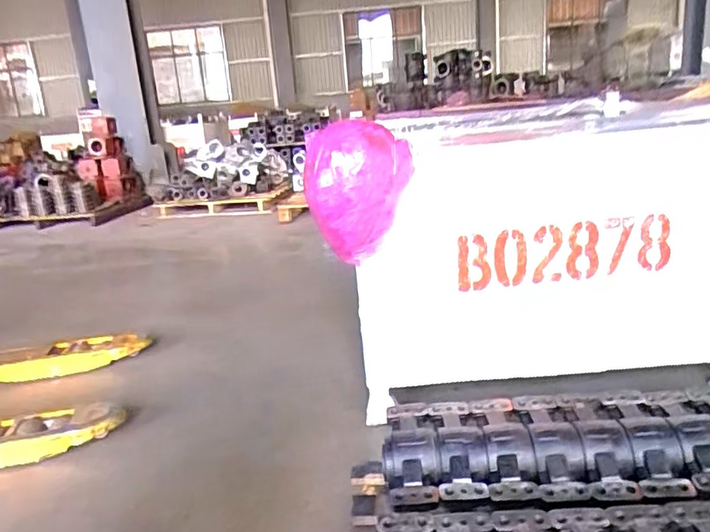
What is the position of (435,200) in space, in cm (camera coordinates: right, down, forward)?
(18.3, -15.0, 129.1)

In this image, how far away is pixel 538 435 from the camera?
40.20 inches

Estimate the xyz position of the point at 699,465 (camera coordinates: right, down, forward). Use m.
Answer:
(0.573, 0.333, 0.942)

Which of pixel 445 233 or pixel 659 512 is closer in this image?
pixel 659 512

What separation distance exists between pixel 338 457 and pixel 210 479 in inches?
12.55

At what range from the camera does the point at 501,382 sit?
1.468m

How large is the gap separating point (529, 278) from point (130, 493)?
1.081m

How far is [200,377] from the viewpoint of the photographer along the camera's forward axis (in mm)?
1915

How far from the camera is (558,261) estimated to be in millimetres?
1375

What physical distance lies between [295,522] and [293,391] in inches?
23.02

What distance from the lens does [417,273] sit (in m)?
1.365

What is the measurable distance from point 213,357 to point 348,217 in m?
1.105

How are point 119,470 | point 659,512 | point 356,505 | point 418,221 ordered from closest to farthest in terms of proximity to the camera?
point 659,512 < point 356,505 < point 418,221 < point 119,470

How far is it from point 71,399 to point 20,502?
62.5 centimetres

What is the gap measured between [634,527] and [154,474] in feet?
3.564

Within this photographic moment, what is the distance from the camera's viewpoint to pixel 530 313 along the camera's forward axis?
1420mm

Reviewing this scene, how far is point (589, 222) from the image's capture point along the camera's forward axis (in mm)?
1342

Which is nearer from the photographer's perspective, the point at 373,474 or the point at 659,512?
the point at 659,512

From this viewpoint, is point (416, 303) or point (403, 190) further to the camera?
point (416, 303)

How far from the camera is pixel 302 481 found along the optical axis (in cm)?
137.9

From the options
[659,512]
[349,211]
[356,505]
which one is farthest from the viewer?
[349,211]

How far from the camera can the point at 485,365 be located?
1.468 meters

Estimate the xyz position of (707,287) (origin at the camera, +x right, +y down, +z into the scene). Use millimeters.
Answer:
(857, 53, 1377)
